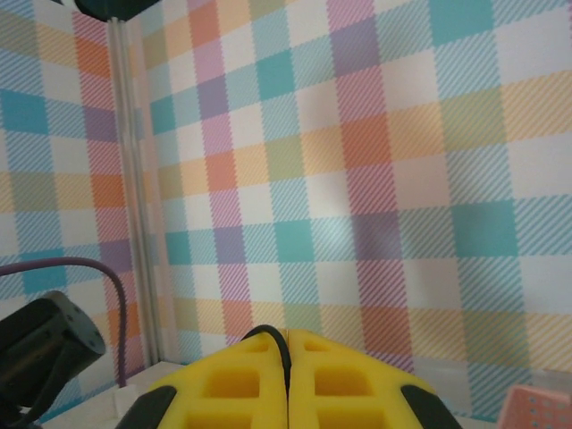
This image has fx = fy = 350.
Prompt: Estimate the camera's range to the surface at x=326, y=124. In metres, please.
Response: 0.683 m.

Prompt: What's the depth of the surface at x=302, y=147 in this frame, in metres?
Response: 0.713 m.

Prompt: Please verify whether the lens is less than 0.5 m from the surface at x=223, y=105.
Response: Nope.

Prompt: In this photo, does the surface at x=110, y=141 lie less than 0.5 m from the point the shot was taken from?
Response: Nope.

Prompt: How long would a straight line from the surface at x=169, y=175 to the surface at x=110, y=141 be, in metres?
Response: 0.189 m.

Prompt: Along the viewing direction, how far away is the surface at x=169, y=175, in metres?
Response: 0.916 m.

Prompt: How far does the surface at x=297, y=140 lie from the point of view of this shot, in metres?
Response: 0.719 m.

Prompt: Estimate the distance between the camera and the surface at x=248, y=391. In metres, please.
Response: 0.074 m.

